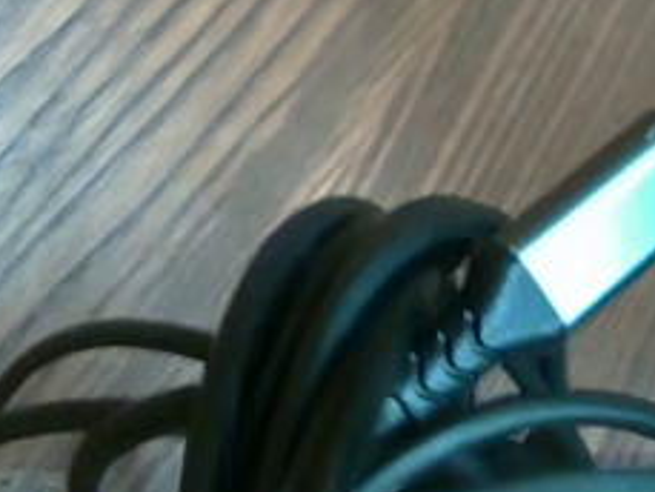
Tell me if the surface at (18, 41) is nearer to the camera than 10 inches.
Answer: yes
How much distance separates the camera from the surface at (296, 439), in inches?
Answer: Roughly 3.0 inches from the viewpoint.
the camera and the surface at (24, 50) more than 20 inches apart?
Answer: no
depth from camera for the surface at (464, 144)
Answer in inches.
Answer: The depth is 8.8 inches.
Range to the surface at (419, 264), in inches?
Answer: Estimated at 3.4 inches.
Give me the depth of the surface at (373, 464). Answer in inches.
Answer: Estimated at 3.2 inches.
